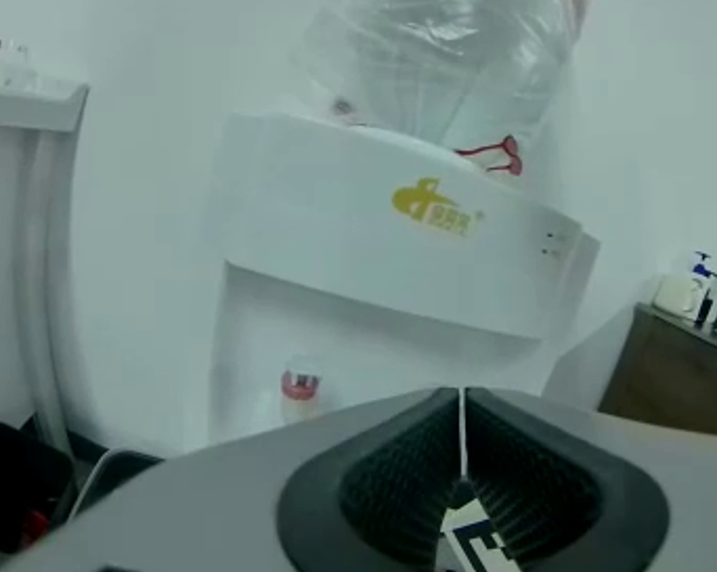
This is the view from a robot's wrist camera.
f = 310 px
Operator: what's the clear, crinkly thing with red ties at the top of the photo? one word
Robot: bag
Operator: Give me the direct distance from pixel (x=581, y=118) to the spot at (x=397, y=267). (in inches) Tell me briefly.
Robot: The distance is about 19.7 inches.
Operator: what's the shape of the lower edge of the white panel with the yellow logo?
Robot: it's a long, gently curved line.
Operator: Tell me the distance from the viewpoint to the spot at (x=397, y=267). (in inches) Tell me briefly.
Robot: 8.7 inches from the camera.
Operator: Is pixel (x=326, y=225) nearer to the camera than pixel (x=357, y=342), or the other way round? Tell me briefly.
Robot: Pixel (x=326, y=225).
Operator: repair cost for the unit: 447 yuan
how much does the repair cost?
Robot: 447 yuan
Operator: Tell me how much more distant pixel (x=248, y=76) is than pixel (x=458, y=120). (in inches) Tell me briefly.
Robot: Depth difference is 7.1 inches.
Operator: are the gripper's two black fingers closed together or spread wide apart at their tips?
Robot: closed together
